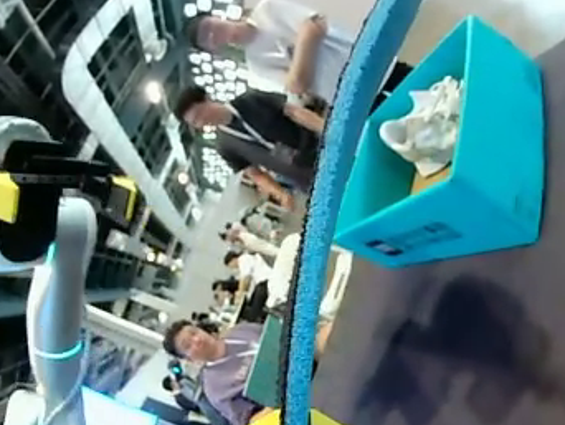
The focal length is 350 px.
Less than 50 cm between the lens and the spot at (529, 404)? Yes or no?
Yes
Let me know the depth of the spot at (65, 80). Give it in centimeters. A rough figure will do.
425 cm or so.
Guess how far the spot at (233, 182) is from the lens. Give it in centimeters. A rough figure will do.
I'd say 755 cm.
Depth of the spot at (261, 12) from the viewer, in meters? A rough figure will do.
Estimated at 1.41 m.
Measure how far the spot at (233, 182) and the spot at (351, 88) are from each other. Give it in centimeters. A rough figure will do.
757 cm
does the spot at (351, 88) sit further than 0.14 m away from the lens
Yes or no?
No
